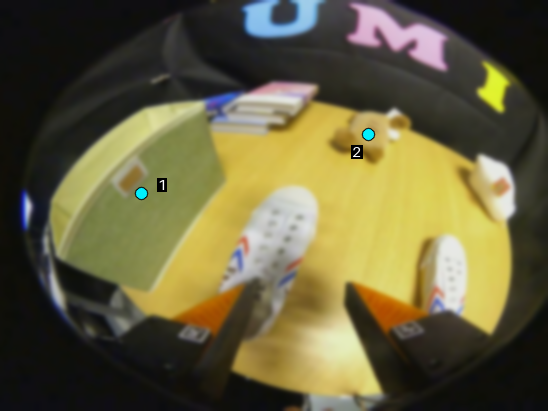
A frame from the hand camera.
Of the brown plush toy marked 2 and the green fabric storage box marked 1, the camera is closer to the green fabric storage box.
